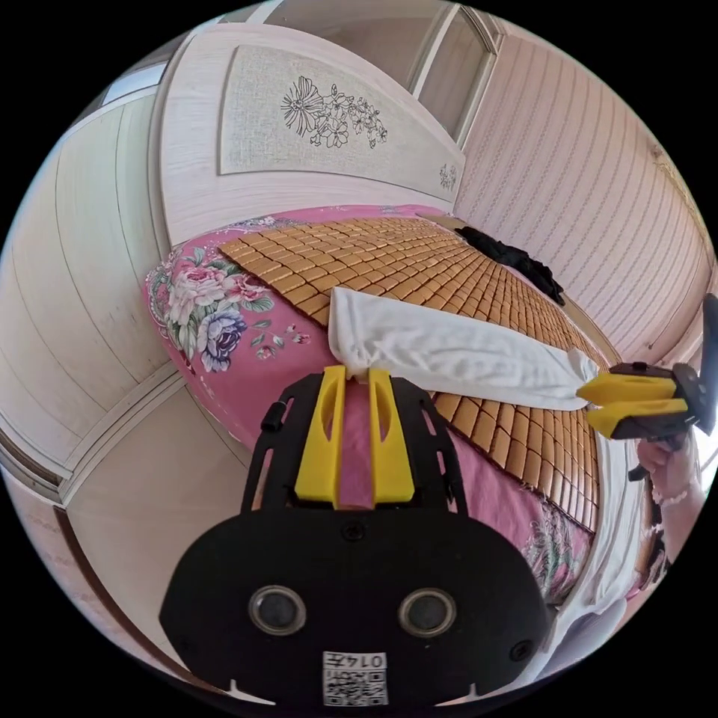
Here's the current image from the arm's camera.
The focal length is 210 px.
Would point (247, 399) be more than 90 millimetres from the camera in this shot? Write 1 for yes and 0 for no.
1

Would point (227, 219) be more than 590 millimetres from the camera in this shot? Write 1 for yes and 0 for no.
0

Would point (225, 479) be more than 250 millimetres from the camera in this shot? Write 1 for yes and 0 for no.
1

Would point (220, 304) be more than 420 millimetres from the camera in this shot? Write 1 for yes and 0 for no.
0

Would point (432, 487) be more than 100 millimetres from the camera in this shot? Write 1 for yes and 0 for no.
0

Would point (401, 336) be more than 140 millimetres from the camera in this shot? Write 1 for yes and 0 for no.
1

